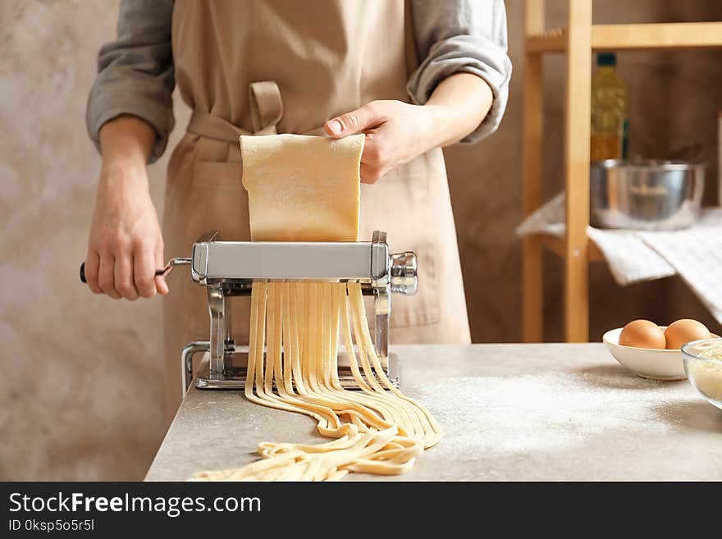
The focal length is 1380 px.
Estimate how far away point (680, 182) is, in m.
2.394
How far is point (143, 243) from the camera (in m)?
1.672
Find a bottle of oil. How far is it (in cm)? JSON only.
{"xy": [609, 111], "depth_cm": 260.5}
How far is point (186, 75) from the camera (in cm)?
193.5
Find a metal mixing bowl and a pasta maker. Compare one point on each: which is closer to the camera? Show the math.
Metal mixing bowl: pixel (645, 194), depth ≈ 239.7 cm
Pasta maker: pixel (287, 265), depth ≈ 147.2 cm
Compare the depths: 147.2 < 239.7
Closer: pasta maker
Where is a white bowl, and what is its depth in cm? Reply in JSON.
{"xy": [646, 358], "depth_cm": 156.1}
